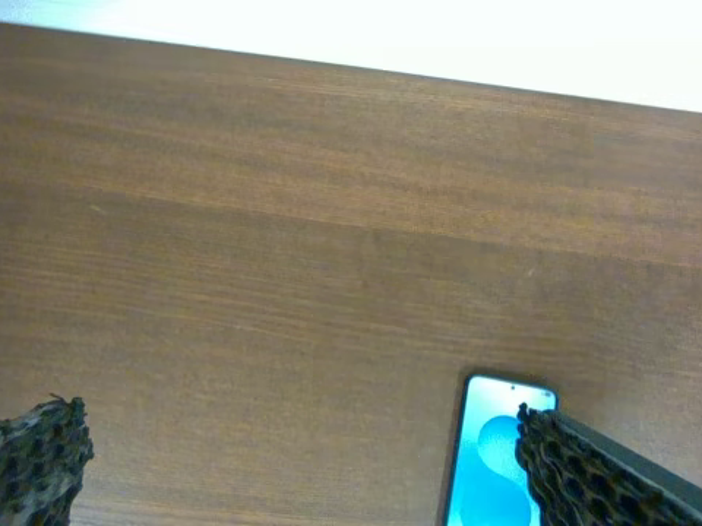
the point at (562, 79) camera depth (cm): 45
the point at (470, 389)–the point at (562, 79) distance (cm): 30
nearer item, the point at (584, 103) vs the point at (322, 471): point at (322, 471)
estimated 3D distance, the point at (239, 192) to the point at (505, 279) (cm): 24
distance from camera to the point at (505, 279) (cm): 42
